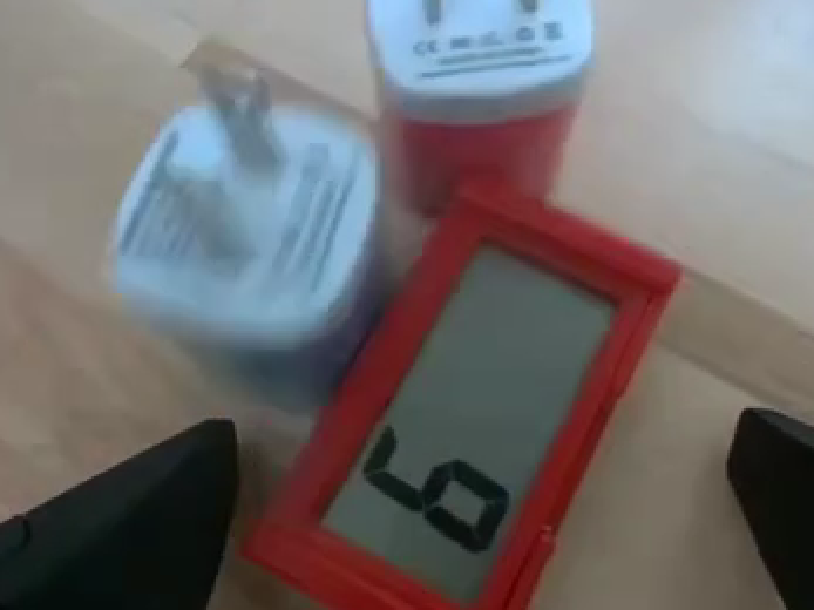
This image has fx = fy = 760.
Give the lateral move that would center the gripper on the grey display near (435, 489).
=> left by 9 millimetres
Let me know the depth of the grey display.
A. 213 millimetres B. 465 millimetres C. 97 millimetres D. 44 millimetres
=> C
